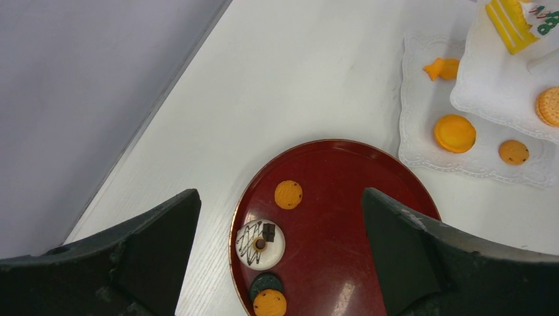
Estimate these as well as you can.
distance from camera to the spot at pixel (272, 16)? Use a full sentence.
The depth of the spot at pixel (272, 16) is 508 mm.
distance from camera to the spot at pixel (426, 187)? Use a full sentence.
The depth of the spot at pixel (426, 187) is 439 mm.
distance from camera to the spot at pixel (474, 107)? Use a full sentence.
The depth of the spot at pixel (474, 107) is 324 mm.
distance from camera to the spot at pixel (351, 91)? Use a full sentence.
The depth of the spot at pixel (351, 91) is 475 mm.
